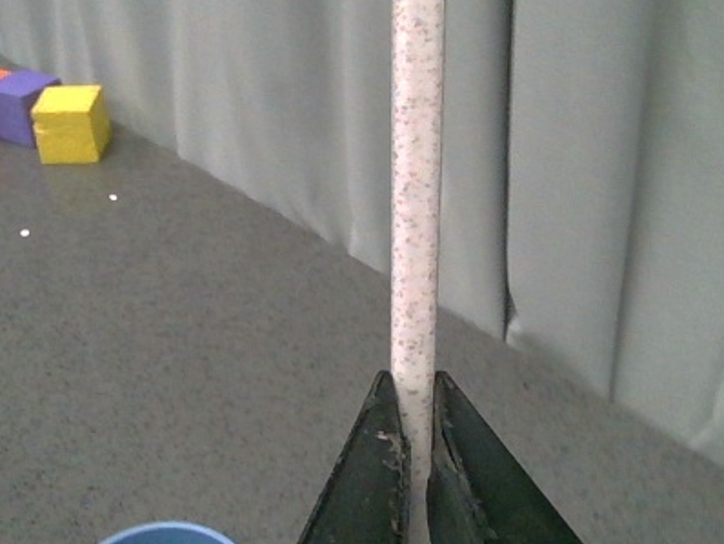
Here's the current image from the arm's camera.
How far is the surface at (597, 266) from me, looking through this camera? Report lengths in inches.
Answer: Its depth is about 17.5 inches.
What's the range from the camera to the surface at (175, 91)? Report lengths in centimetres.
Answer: Estimated at 69.7 centimetres.
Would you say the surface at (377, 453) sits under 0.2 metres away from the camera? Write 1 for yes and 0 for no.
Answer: 1
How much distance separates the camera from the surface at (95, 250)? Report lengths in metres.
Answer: It's about 0.623 metres away.
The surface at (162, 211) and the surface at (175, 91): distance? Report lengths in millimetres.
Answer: That's roughly 123 millimetres.
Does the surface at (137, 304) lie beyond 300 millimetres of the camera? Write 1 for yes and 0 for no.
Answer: 1
